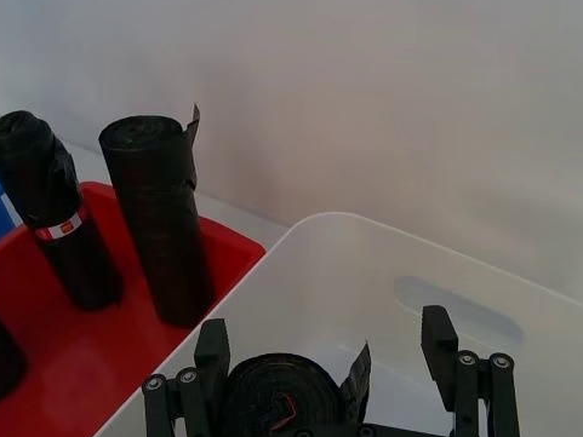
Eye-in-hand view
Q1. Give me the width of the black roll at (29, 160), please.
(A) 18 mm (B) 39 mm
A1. B

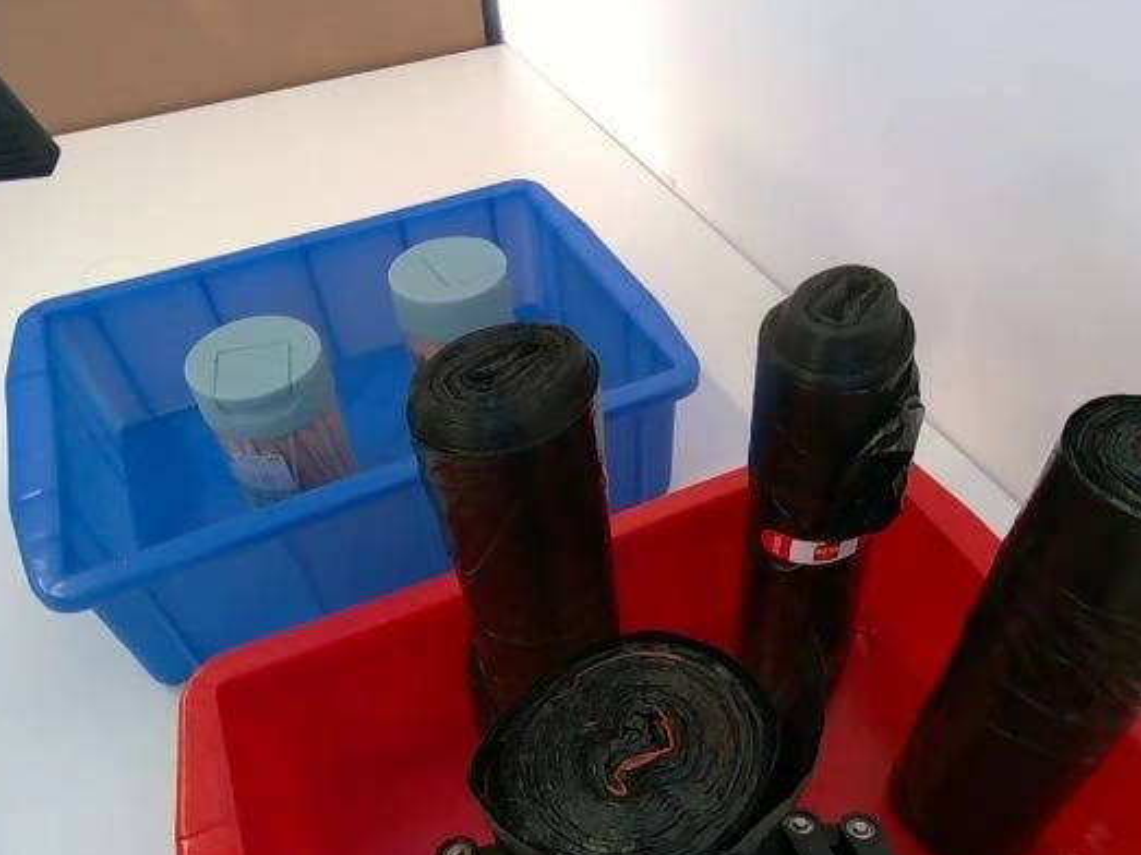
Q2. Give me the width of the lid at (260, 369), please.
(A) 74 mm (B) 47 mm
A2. B

